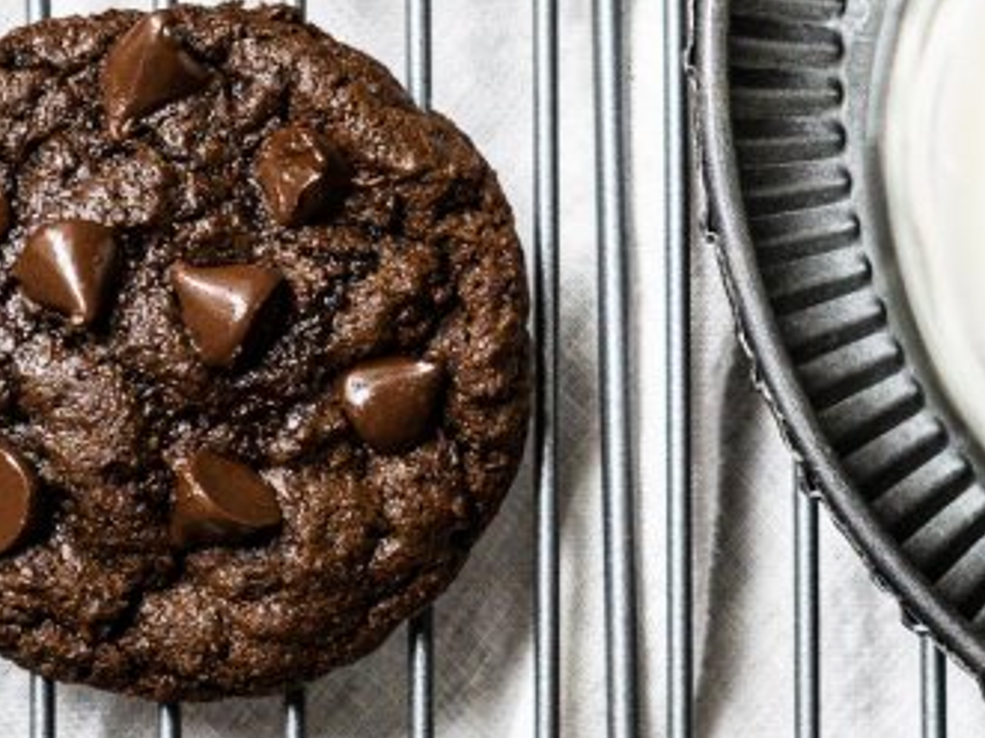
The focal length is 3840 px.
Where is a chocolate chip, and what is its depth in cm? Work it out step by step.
Position in the image: (147, 72)
Endpoints: (108, 129), (180, 37)
Apparent size = √((180 − 108)² + (129 − 37)²) = 117 px
Physical size ≈ 1.1 cm
Distance from the camera = focal length × physical size / apparent size = 3840 × 1.1 / 117 = 36.1 cm
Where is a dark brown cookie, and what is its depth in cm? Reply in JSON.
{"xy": [177, 346], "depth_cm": 37.1}
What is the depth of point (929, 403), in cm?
35.3
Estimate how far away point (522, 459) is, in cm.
38.7
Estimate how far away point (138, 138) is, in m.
0.375
